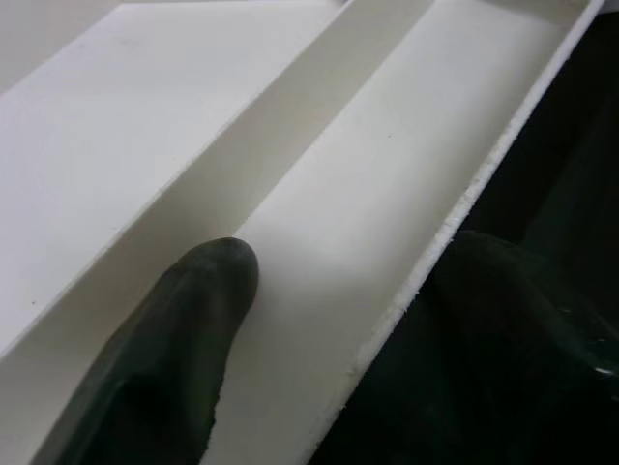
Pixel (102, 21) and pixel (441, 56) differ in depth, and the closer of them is pixel (441, 56).
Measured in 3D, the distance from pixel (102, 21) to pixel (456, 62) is 0.17 meters.
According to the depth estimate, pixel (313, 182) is 0.12 meters from the camera.
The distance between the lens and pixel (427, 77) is 0.14 meters.
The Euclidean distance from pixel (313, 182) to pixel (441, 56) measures 0.07 meters.
